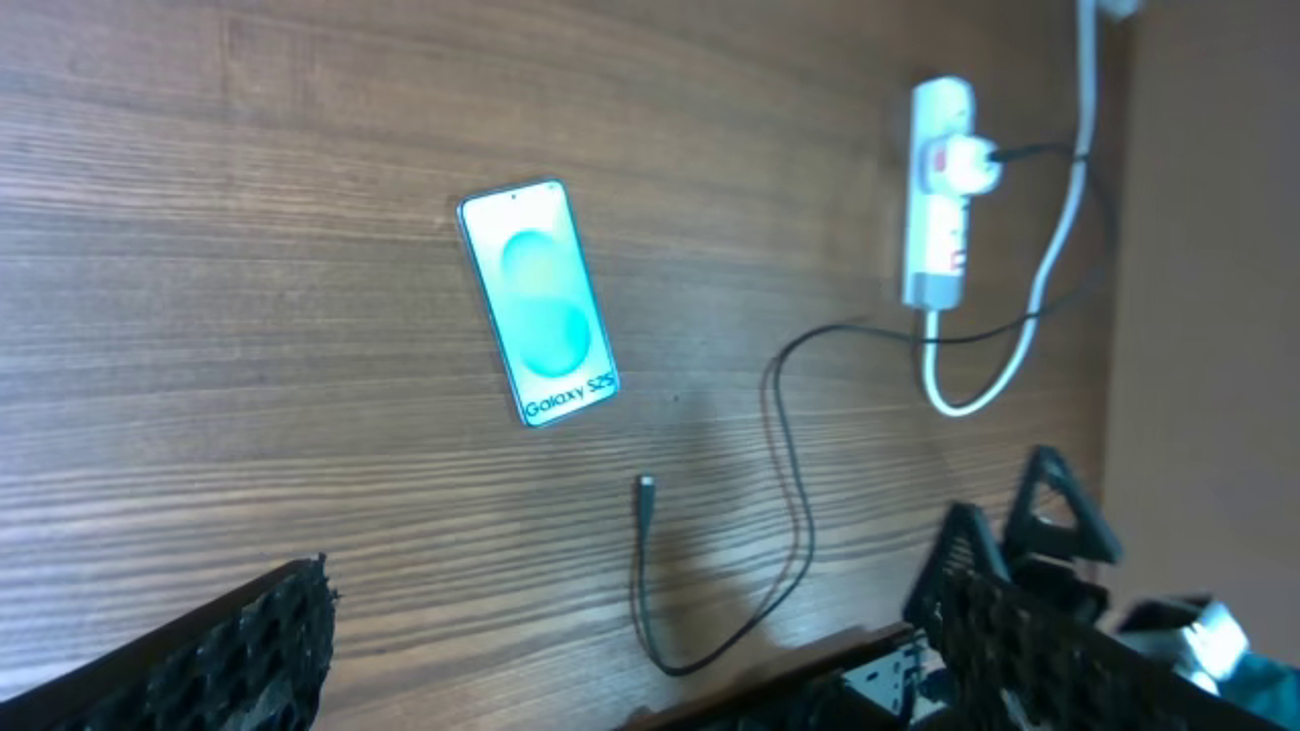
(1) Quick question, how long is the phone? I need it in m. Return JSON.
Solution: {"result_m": 0.143}
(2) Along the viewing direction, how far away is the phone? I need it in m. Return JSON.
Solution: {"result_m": 0.398}
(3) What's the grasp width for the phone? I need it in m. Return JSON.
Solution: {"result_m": 0.069}
